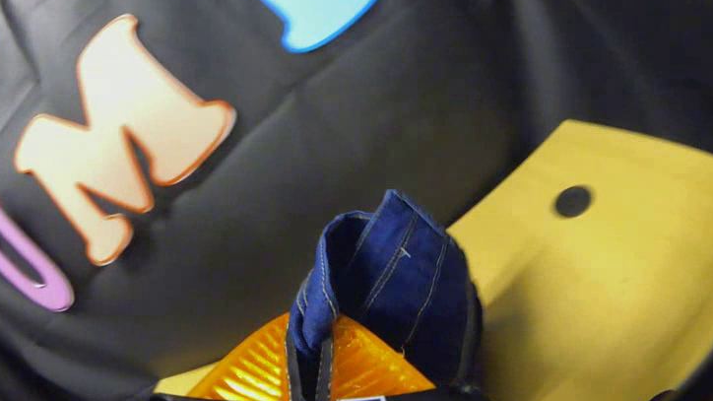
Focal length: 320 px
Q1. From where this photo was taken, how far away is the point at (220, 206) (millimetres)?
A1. 396mm.

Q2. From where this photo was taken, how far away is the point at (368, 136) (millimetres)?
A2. 411mm.

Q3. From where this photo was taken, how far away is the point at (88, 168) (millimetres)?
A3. 332mm.

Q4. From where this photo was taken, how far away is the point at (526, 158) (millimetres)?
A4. 487mm.

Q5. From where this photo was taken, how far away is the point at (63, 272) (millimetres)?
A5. 369mm.

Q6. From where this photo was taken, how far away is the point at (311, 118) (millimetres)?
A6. 388mm.

